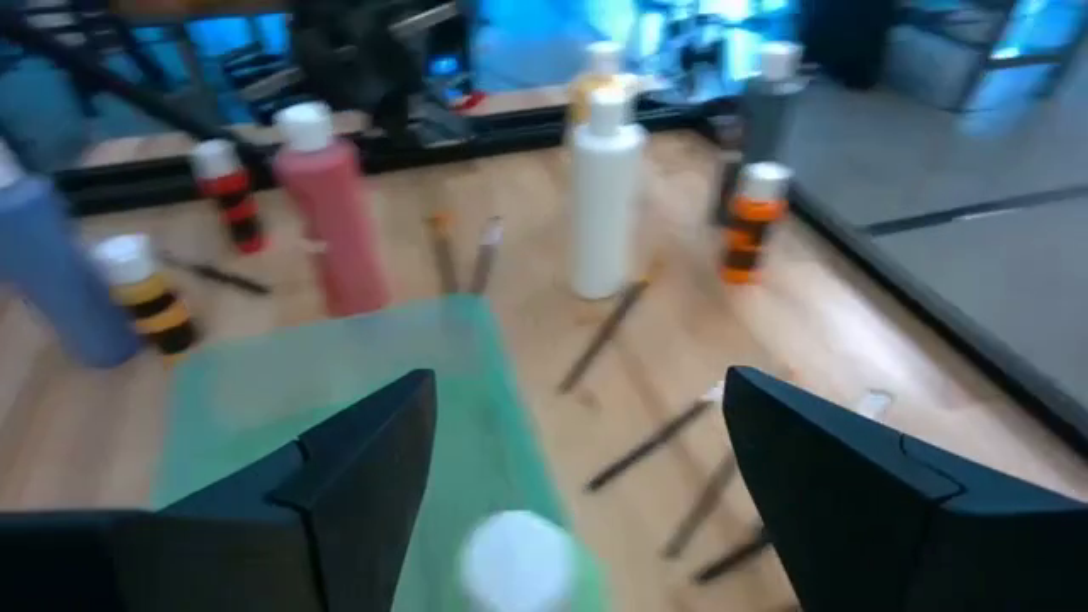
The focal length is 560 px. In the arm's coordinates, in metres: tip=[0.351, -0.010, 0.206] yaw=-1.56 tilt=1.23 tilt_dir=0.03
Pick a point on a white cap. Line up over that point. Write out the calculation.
White cap: pixel (519, 553)
Where the gripper would land: below the image
Offset right in the image ≈ -0.019 m
Offset up in the image ≈ -0.006 m (measured in the arm's xy plane; from this camera angle, the point appears above the landing spot)
Image right, in the arm's axes = (cos(yaw), sin(yaw)) = (cos(-1.56), sin(-1.56)) = (0.011, -1.000)
Image up, in the arm's axes = (-sin(yaw), cos(yaw)) = (1.000, 0.011)
Move = offset right * image right + offset up * image up = -0.019 * (0.011, -1.000) + (-0.006) * (1.000, 0.011) = (-0.006, 0.019) m
Goal = tip + move = (0.351, -0.010) + (-0.006, 0.019) = (0.345, 0.009) m
Length of the move = sqrt((-0.006)^2 + 0.019^2) = 0.01992 m
Lined up already (within 0.02 m)? 0.01992 < 0.02, so yes
